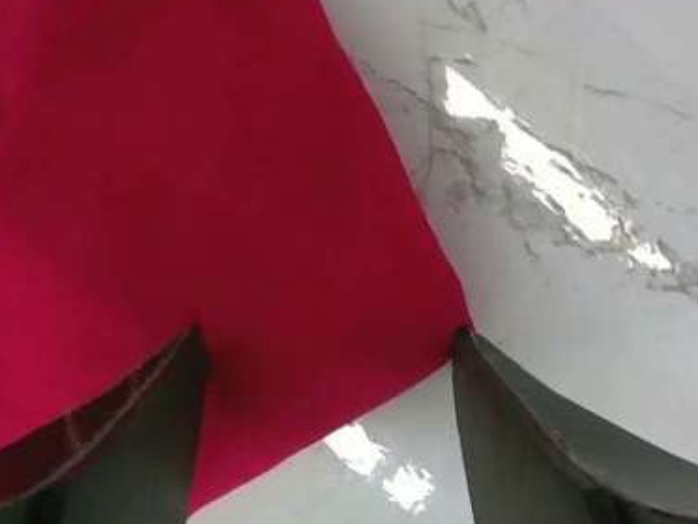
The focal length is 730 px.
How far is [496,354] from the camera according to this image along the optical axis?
5.12 inches

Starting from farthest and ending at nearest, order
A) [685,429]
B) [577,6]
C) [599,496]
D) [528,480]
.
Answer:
1. [685,429]
2. [577,6]
3. [528,480]
4. [599,496]

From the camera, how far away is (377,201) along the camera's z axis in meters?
0.141

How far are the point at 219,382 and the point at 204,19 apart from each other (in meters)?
0.071

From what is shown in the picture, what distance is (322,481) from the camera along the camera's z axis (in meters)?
0.162

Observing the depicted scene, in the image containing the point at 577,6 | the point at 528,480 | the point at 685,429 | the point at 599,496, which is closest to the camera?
the point at 599,496

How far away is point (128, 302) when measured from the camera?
0.145 metres

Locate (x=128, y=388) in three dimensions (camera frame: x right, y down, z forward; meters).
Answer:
(-0.034, 0.019, 0.112)

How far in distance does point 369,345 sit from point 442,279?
20 millimetres

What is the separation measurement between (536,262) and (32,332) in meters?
0.103

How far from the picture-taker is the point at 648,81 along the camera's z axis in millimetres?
138

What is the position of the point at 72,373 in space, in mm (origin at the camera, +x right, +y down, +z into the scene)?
(-57, 23, 149)

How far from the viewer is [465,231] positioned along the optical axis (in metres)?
0.147

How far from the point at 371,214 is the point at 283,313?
2.6 cm

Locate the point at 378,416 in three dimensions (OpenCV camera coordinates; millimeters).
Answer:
(6, 33, 158)

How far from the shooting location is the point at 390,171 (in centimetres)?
14.1

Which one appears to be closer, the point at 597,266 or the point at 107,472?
the point at 107,472

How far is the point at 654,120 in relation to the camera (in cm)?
14.0

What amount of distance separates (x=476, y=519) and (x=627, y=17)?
9.6cm

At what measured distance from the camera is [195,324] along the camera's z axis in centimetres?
14.5

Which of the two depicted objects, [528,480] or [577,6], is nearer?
[528,480]

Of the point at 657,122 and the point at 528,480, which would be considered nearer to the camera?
the point at 528,480

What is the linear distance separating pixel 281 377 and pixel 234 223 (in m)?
0.033
